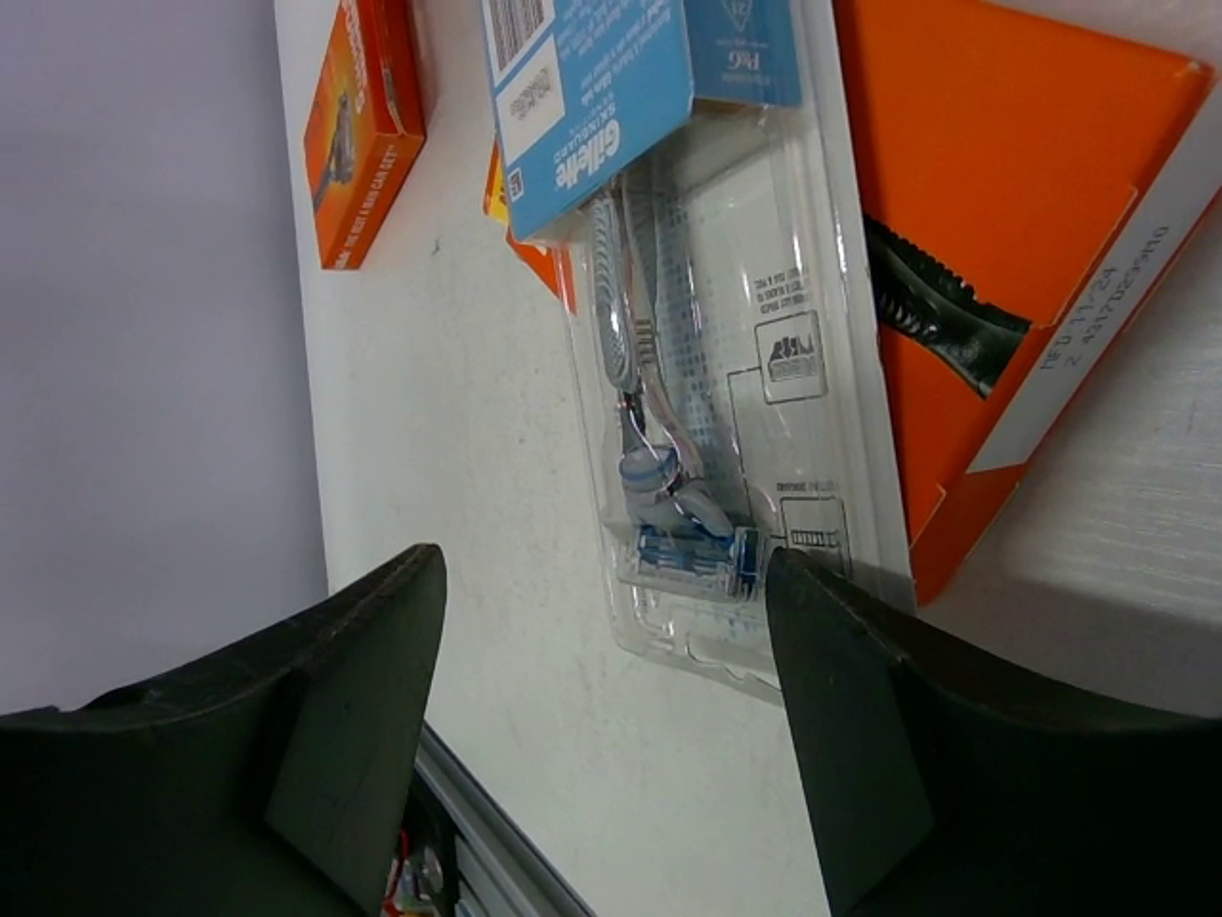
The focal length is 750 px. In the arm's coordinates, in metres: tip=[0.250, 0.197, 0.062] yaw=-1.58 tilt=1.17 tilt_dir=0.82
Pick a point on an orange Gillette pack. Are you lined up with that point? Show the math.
Orange Gillette pack: at (1041, 153)
Going straight down, the gripper lands at: (691, 533)
Offset right in the picture ≈ 0.060 m
Offset up in the picture ≈ 0.069 m
Picture right, in the arm's axes = (cos(yaw), sin(yaw)) = (cos(-1.58), sin(-1.58)) = (-0.009, -1.000)
Picture up, in the arm's axes = (-sin(yaw), cos(yaw)) = (1.000, -0.009)
Move = offset right * picture right + offset up * picture up = 0.060 * (-0.009, -1.000) + 0.069 * (1.000, -0.009) = (0.068, -0.061) m
New position = tip + move = (0.250, 0.197) + (0.068, -0.061) = (0.318, 0.136) m
Distance to move = sqrt(0.068^2 + (-0.061)^2) = 0.091 m
Lined up (within 0.02 m)? 0.091 >= 0.02, so no
